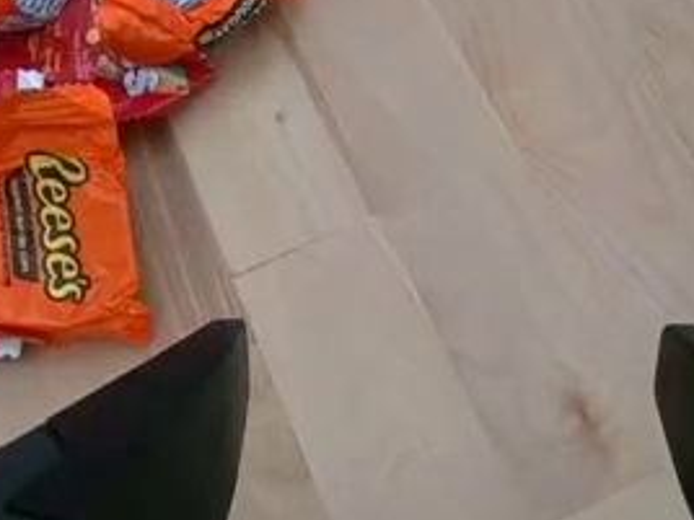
1. distance camera the spot at pixel x=296, y=386
I need it in mm. Roughly is fine. Leave out the unit.
233
2. Can you tell how far the spot at pixel x=441, y=252 is from the camera in mm? Roughly is fine. Leave out the unit.
241
3. what depth is the spot at pixel x=407, y=24 at
I need it in mm. Roughly is fine. Leave out the unit.
263
4. Find the distance between the spot at pixel x=260, y=231 and the camera. I need it in mm. Roughly is fine. Leave out the unit.
247
5. Tell me the distance from the viewpoint to the spot at pixel x=607, y=117. I need it in mm. Roughly is fine. Leave out the unit.
249
